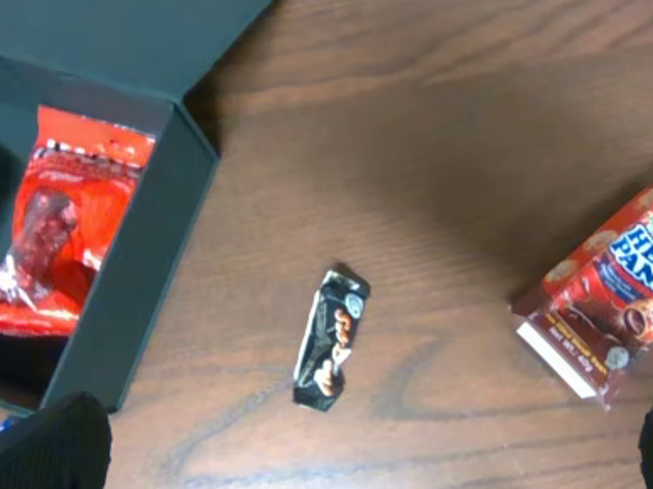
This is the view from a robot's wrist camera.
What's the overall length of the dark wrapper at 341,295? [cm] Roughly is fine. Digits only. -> 8
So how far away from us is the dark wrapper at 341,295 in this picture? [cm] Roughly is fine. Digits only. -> 34
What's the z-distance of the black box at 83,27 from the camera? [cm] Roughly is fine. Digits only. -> 33
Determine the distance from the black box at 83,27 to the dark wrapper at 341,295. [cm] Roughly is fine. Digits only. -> 23
